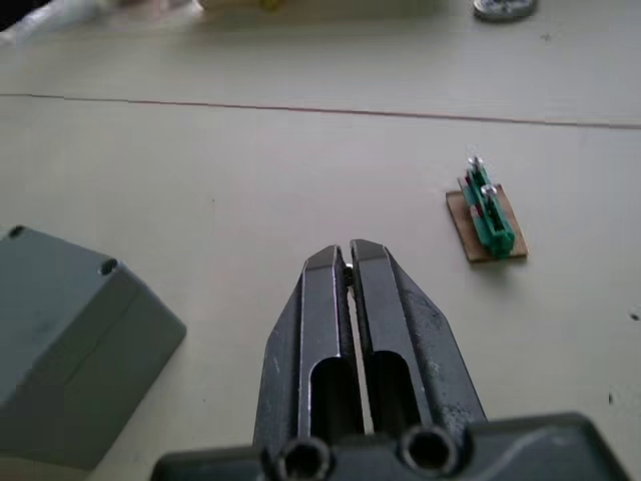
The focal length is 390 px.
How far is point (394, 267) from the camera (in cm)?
8.0
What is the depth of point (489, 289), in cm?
15.6
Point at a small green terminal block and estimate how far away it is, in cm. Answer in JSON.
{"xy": [495, 232], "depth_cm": 15.9}
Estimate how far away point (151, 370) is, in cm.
16.6
